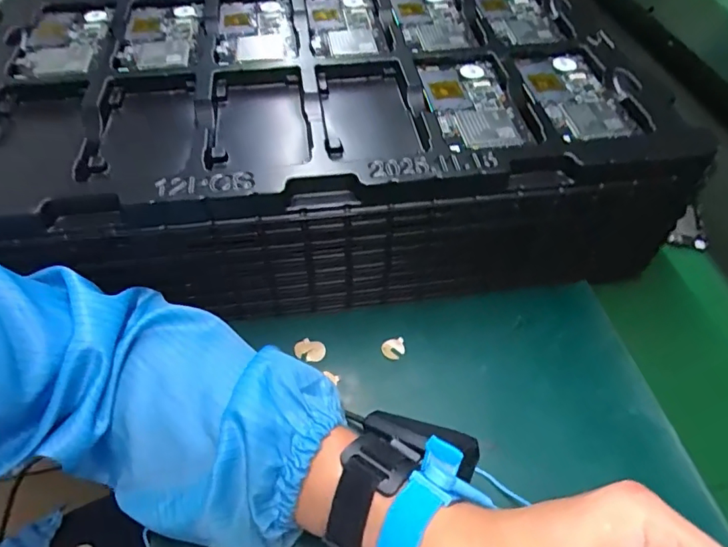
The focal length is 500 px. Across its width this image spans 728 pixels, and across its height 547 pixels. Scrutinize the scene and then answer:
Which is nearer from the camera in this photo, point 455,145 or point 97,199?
point 97,199

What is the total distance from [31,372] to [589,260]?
416 mm

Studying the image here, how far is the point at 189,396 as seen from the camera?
29.0 cm

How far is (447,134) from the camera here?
1.235 ft

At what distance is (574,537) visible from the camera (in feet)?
0.72

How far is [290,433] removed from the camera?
0.896 feet

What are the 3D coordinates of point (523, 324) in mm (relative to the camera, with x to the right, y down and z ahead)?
(132, 42, 416)

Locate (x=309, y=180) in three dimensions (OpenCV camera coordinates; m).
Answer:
(-0.037, -0.063, 0.341)

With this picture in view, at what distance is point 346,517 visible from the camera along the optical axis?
10.23 inches

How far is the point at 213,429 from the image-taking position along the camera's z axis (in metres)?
0.28

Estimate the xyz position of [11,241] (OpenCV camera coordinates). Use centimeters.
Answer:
(-22.1, -2.0, 31.5)

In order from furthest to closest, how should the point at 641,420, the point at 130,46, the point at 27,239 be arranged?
1. the point at 130,46
2. the point at 641,420
3. the point at 27,239

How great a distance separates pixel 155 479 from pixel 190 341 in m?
0.08

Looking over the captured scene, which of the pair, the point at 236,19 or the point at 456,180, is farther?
the point at 236,19

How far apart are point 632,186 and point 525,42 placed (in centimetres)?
17.9

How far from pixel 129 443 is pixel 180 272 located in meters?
0.12

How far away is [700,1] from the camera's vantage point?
1793 millimetres

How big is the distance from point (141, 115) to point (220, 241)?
0.468 ft

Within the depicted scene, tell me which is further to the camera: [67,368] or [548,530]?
[67,368]

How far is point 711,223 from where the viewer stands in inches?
33.17

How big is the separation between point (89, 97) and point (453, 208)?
293mm

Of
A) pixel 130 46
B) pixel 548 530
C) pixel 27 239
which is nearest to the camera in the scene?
pixel 548 530

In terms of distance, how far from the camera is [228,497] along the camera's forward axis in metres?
0.27
